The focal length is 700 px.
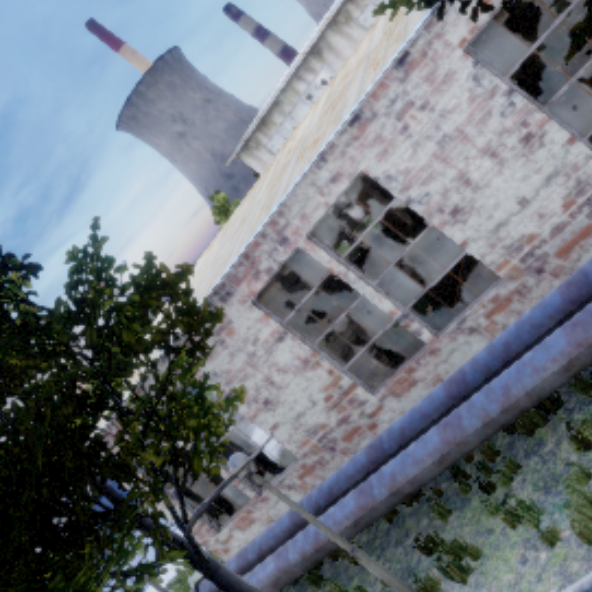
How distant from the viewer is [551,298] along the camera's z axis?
1009 centimetres

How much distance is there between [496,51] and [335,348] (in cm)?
1127

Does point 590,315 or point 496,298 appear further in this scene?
point 496,298

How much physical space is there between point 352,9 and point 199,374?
2275cm

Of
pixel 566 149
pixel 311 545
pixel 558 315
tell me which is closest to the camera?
pixel 558 315

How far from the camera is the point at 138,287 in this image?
1266 cm

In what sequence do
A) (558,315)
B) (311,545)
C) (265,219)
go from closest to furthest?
(558,315)
(311,545)
(265,219)

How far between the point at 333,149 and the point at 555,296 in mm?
4359

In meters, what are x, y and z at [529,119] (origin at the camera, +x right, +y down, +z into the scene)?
(3.59, -2.80, 10.96)

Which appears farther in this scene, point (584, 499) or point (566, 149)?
point (566, 149)

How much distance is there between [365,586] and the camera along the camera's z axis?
40.4 feet

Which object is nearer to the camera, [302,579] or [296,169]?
[296,169]

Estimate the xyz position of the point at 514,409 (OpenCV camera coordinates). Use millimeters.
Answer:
(2857, 1452, 9707)

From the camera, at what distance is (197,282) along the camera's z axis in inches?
682

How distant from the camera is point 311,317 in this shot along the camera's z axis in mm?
27062

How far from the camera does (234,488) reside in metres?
18.1

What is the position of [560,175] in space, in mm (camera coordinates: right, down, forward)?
(4142, -1962, 11301)

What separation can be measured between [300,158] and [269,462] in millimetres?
10589

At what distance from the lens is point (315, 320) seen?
27129mm

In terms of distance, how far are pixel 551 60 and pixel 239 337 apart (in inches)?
549

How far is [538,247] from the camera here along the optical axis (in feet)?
39.4

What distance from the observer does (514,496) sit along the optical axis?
9668 mm

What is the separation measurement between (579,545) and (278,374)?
290 inches
